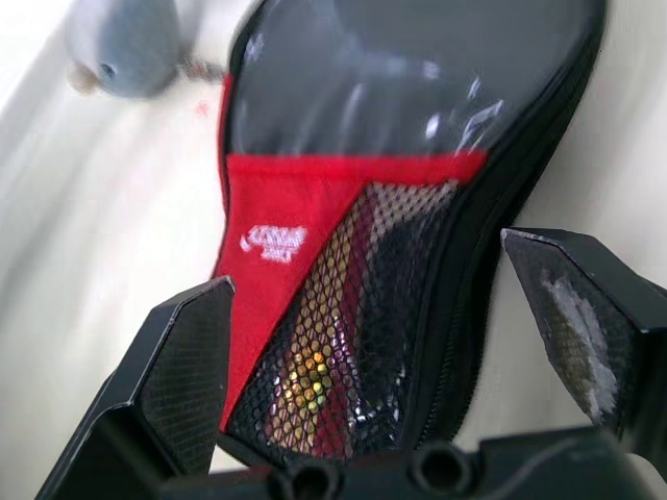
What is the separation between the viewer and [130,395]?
6.0 centimetres

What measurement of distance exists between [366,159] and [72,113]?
0.802 ft

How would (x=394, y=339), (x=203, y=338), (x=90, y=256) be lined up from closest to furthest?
1. (x=203, y=338)
2. (x=394, y=339)
3. (x=90, y=256)

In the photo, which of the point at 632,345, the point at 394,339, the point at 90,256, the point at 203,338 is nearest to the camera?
the point at 632,345

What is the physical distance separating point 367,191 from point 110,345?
0.501 ft

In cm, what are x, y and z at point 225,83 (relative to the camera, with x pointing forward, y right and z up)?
(22.0, -5.5, 8.9)

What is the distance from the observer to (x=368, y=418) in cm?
13.8

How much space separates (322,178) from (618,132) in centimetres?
10.9

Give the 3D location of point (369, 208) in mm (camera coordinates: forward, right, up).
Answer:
(158, 16, 16)

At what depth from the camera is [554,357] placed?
0.08 meters

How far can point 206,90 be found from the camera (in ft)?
0.80

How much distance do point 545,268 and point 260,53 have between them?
182 millimetres

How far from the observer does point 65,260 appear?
24.4cm

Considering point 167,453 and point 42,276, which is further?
point 42,276

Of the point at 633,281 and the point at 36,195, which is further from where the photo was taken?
the point at 36,195

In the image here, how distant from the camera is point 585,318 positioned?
0.07 meters

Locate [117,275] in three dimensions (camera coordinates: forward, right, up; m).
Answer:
(0.223, -0.115, -0.014)

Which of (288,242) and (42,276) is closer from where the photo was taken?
(288,242)

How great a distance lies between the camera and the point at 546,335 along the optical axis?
0.09m

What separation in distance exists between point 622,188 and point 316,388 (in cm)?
12.7

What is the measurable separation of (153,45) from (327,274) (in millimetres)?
201

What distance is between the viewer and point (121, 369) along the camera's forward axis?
0.07m

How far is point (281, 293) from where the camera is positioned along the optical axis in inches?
6.38
